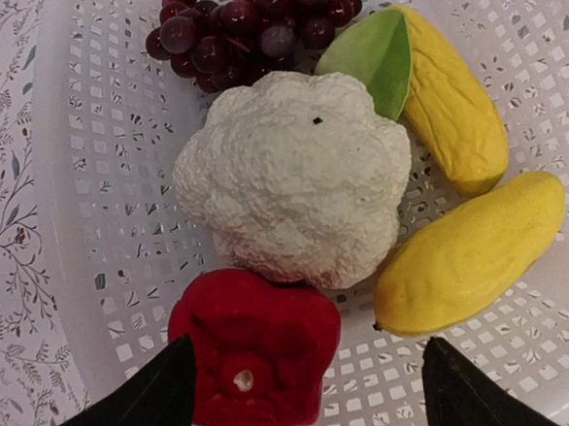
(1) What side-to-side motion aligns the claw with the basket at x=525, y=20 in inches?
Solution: Roughly 7.0 inches to the right.
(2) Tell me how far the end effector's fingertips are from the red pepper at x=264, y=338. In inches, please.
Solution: It's 0.8 inches.
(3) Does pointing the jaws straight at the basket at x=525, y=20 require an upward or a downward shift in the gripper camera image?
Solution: I'd say up.
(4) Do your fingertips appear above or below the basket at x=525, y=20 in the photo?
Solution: In the photo, the fingertips are below the basket at x=525, y=20.
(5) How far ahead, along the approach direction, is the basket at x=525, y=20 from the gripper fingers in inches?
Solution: That'd be 7.3 inches.
